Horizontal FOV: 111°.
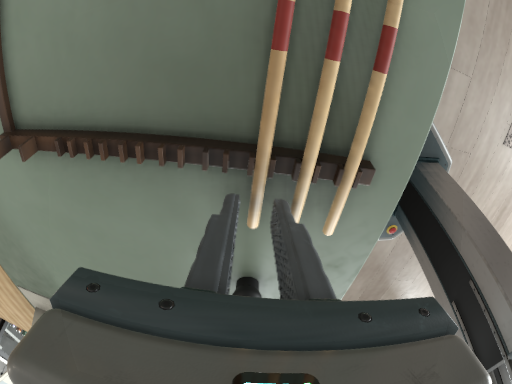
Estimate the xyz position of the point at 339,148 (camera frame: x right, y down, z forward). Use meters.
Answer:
(0.068, -0.035, 0.206)

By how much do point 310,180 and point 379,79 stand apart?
89 millimetres

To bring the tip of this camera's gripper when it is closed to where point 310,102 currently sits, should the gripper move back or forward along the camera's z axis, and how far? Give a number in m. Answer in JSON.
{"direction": "back", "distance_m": 0.023}

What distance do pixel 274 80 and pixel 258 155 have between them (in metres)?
0.05

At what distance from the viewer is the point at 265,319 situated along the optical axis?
0.07 meters

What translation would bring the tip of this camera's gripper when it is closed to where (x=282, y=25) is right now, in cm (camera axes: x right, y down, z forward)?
(1.6, -11.1, -7.6)

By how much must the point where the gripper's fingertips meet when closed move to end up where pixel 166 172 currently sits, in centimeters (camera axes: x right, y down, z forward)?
(-7.8, -3.2, 1.5)

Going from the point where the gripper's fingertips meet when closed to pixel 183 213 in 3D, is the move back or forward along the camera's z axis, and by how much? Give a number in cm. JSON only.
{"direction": "forward", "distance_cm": 4.2}

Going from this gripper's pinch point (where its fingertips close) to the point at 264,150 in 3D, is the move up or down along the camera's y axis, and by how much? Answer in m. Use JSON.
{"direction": "up", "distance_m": 0.043}

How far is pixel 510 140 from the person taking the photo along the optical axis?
94.4cm

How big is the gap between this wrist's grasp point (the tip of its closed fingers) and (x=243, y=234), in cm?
6.4

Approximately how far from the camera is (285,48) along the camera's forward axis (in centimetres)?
14.1

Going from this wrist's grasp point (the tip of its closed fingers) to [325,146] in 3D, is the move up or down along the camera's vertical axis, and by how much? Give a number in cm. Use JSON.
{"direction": "up", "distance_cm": 5.1}

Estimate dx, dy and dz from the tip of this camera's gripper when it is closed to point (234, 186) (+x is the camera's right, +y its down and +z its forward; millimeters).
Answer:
(-18, -20, 22)

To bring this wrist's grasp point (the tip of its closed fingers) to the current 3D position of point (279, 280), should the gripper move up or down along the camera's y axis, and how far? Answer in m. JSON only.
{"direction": "down", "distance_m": 0.032}

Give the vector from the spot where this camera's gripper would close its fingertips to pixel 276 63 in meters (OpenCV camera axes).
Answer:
(0.013, -0.092, -0.062)

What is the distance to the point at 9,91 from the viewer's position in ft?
0.55

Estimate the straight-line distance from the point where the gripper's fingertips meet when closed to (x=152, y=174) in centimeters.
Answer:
9.9

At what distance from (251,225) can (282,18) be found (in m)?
0.16

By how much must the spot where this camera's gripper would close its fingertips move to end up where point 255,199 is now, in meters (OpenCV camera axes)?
(0.000, -0.009, -0.002)
